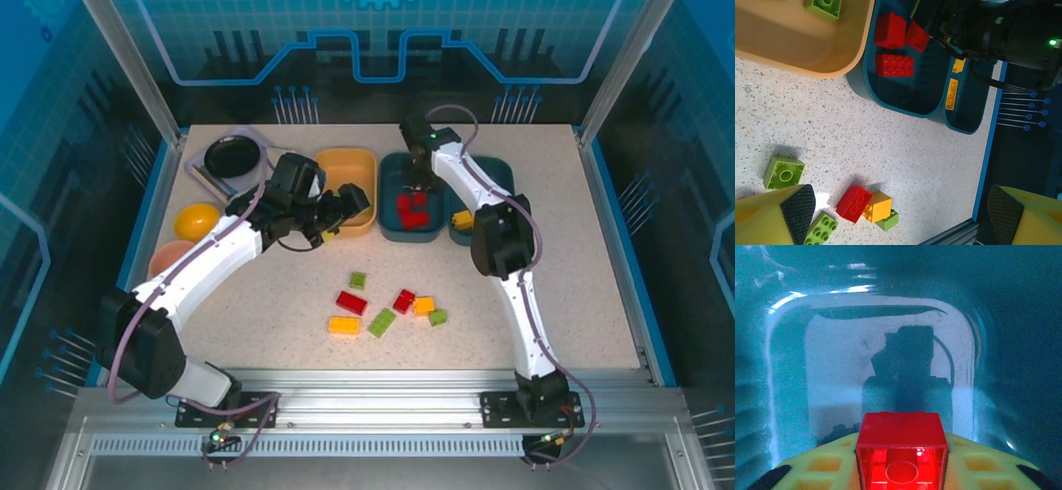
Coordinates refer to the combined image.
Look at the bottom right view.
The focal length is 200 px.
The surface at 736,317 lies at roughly 11.0 centimetres from the camera.
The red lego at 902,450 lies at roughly 7.7 centimetres from the camera.
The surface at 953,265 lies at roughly 9.4 centimetres from the camera.
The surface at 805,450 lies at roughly 13.1 centimetres from the camera.
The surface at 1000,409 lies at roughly 10.6 centimetres from the camera.
